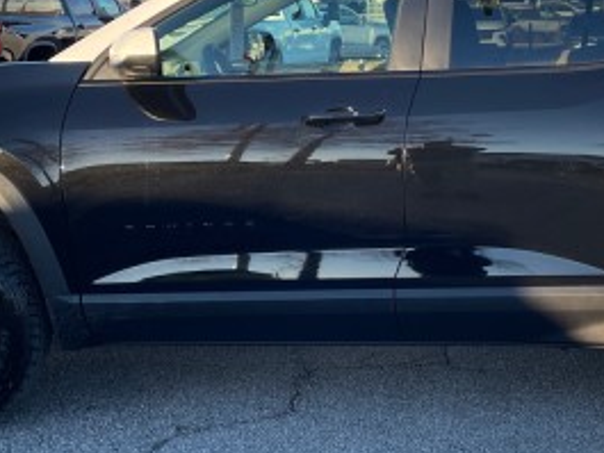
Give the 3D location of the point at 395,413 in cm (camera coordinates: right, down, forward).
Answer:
(37, 73, 429)

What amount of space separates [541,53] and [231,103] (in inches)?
44.7

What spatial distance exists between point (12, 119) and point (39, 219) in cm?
37

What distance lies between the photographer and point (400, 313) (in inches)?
156

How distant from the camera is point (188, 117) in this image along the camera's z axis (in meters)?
3.93

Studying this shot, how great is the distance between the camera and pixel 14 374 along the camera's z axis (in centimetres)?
417

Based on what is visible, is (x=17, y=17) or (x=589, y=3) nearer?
(x=589, y=3)

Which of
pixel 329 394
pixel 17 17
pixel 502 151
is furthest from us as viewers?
pixel 17 17

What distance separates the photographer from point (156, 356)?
506 centimetres

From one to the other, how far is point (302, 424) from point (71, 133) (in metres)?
1.38

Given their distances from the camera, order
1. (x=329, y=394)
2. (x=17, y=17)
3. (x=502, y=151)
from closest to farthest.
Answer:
1. (x=502, y=151)
2. (x=329, y=394)
3. (x=17, y=17)

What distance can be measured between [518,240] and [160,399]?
5.35ft

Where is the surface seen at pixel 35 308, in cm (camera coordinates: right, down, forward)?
(-98, 30, 414)

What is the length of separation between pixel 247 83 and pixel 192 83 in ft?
0.64

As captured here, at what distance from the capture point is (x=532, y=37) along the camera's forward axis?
395 centimetres

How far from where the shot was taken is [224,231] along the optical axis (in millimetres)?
3959

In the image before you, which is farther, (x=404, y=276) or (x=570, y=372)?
(x=570, y=372)

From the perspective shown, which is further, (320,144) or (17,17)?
(17,17)

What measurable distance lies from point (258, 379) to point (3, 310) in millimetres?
1137

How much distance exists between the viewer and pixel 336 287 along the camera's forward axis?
396cm

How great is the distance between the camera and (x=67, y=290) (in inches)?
161

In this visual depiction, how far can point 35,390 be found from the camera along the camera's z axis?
4668 mm

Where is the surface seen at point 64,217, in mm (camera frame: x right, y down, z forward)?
(-842, -34, 4008)
